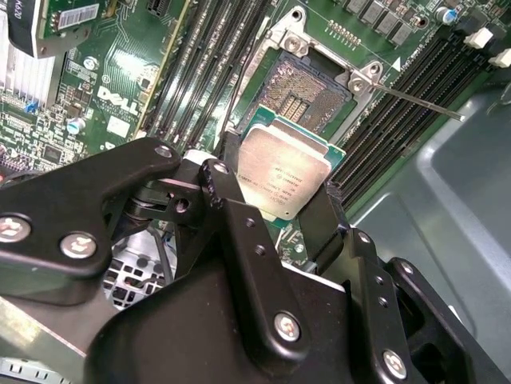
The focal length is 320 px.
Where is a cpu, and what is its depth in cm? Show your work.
Position in the image: (285, 164)
Opposite edges: (239, 146), (316, 191)
Apparent span = sqrt((316 - 239)^2 + (191 - 146)^2) = 89 px
Physical span ≈ 4.3 cm
Depth = focal length * physical span / apparent span = 320 * 4.3 / 89 = 15.5 cm
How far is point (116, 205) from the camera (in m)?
0.09
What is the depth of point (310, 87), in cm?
19.2
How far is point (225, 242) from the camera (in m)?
0.08
